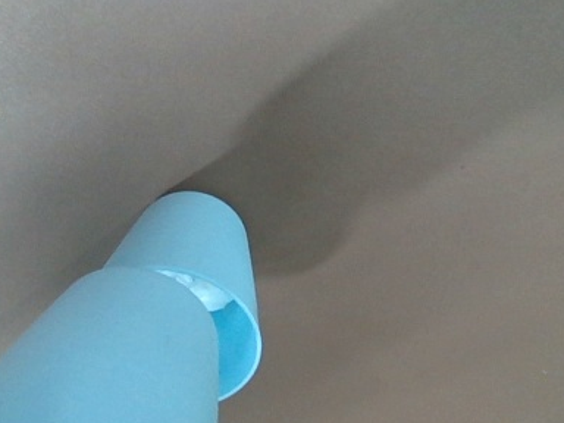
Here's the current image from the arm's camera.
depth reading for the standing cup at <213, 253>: 215 millimeters.
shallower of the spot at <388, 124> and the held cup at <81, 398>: The held cup at <81, 398>.
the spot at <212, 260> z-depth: 208 millimeters.
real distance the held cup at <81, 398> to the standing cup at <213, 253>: 102 millimeters.
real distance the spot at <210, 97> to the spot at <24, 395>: 165 millimeters.
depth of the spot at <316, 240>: 290 millimeters.
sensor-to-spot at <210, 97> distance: 253 millimeters.
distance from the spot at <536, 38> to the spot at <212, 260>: 160 millimeters.
